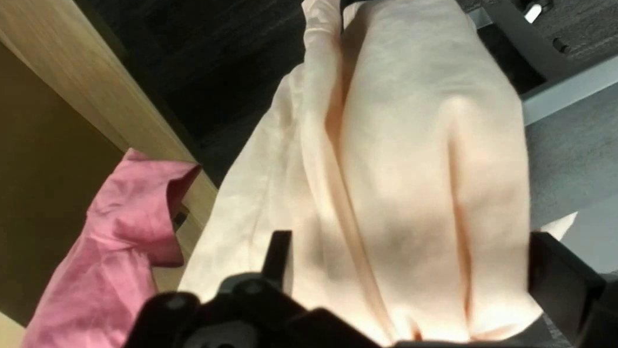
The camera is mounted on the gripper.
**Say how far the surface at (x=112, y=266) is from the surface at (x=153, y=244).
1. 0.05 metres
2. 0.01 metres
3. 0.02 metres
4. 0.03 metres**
4.

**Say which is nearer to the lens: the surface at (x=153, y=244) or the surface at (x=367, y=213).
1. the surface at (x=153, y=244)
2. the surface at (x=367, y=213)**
2.

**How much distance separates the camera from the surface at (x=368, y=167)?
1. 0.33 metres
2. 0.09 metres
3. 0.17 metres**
3.

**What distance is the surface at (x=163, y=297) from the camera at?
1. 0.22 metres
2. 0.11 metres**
2.

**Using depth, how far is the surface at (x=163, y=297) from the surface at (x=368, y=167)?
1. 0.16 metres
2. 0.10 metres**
2.

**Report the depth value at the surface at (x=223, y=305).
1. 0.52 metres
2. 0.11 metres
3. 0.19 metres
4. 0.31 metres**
2.

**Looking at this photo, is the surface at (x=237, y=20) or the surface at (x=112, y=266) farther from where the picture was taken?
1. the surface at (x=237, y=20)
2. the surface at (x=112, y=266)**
1.

